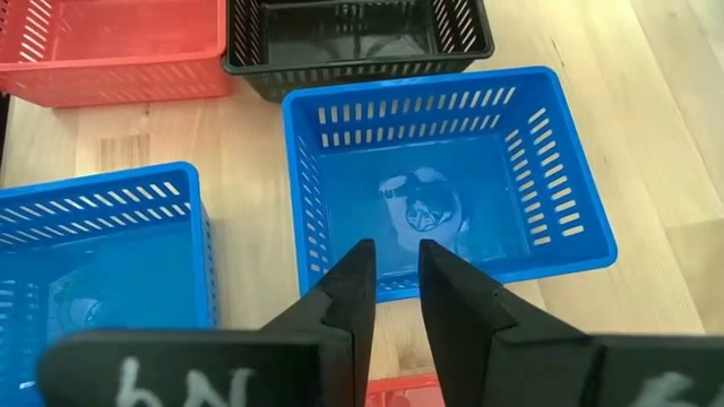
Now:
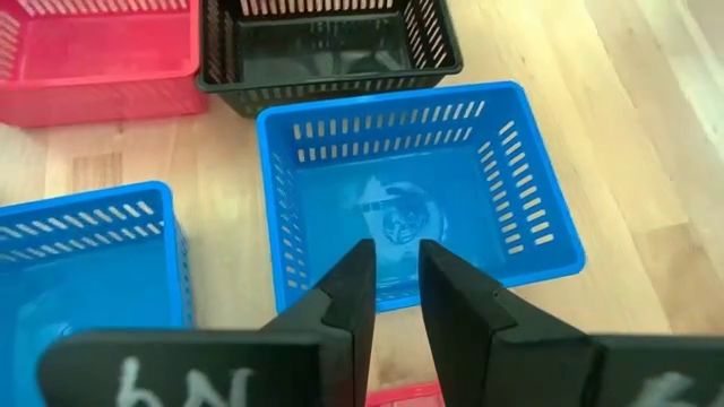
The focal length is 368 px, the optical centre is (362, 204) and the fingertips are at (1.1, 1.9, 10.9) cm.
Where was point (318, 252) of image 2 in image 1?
[341, 237]
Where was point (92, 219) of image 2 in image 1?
[120, 199]
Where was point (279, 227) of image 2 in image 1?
[304, 212]
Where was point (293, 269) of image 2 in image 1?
[316, 253]
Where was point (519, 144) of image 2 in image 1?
[550, 132]
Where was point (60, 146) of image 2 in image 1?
[89, 127]
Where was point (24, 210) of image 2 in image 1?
[56, 188]
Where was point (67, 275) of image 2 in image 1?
[95, 254]
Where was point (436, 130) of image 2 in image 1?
[462, 117]
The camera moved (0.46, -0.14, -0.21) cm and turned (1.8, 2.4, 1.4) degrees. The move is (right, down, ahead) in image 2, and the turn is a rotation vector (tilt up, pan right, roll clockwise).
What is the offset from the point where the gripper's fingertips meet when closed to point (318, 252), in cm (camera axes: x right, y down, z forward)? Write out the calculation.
Same point in image 1: (341, 237)
Lens distortion: small
With the camera's turn undone = (341, 237) rotated by (-1.8, -2.4, -1.4) degrees = (326, 250)
Disparity in x = 326 − 318 = 8 px, too small to triangulate
Estimated depth ≈ 22.7 cm
Right of the camera = (x − centre x) × depth ÷ focal length = (318 − 362) × 22.7 ÷ 368 = -2.7 cm
Down from the camera = (y − centre y) × depth ÷ focal length = (252 − 204) × 22.7 ÷ 368 = 3.0 cm
From the fingertips = (right, down, depth) − fingertips = (-2.7, 3.0, 22.7) − (1.1, 1.9, 10.9) = (-3.8, 1.1, 11.8) cm
Would the fingertips close on that exact spot? no
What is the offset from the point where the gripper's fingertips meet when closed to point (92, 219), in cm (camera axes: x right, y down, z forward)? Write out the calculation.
Same point in image 1: (120, 199)
Lens distortion: small
With the camera's turn undone = (120, 199) rotated by (-1.8, -2.4, -1.4) degrees = (97, 217)
Disparity in x = 97 − 92 = 5 px, too small to triangulate
Estimated depth ≈ 18.3 cm
Right of the camera ≈ -13.6 cm
Down from the camera ≈ 0.8 cm
From the fingertips = (right, down, depth) − fingertips = (-13.6, 0.8, 18.3) − (1.1, 1.9, 10.9) = (-14.7, -1.1, 7.4) cm
Would the fingertips close on that exact spot? no
